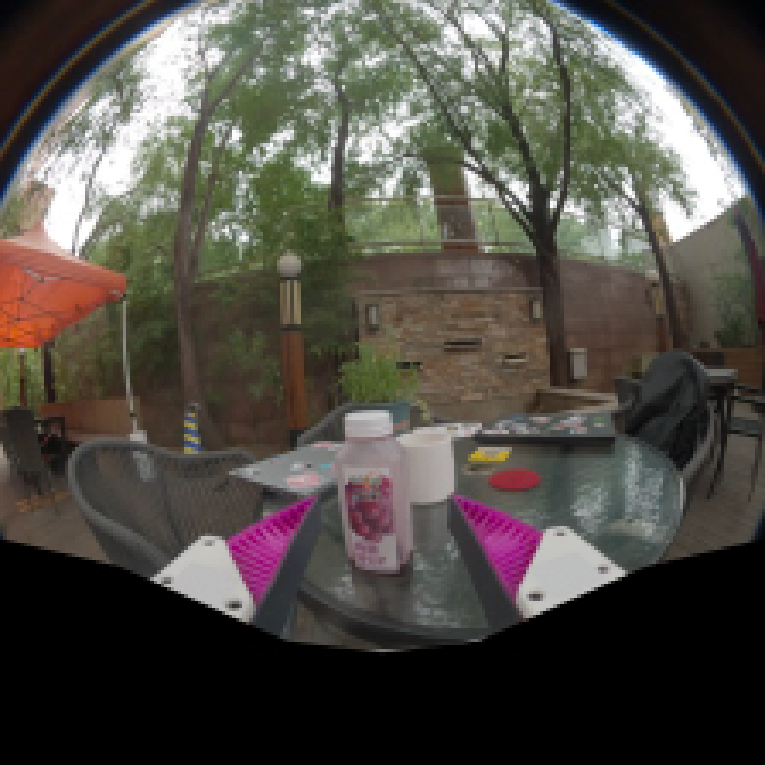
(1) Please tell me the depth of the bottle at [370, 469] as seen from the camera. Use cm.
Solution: The camera is 22.9 centimetres from the bottle at [370, 469].
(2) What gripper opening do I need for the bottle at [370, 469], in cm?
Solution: 5.8 centimetres, roughly.
